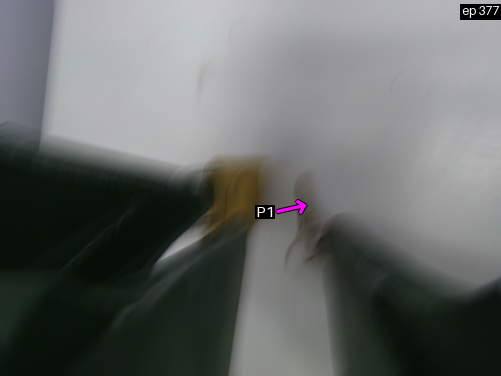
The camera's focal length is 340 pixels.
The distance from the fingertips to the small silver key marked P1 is 24 millimetres.
